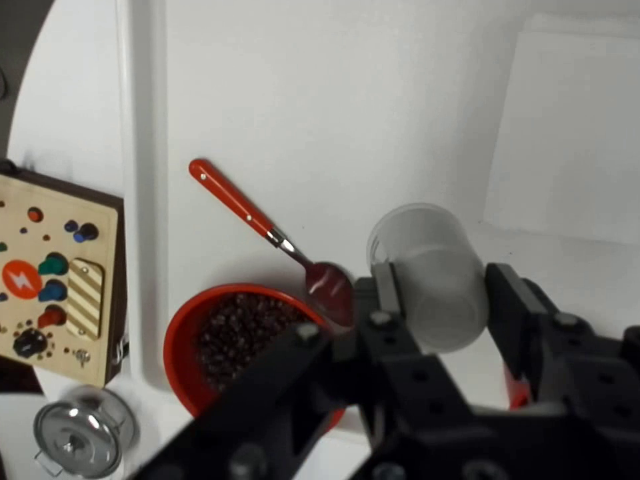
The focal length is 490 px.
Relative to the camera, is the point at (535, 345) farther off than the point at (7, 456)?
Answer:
nope
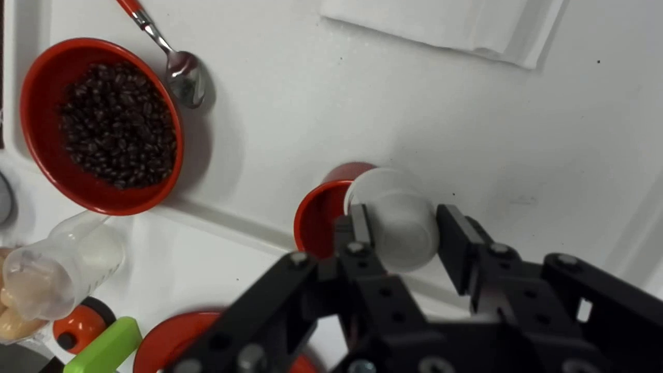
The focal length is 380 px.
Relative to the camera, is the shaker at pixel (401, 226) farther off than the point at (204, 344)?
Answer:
yep
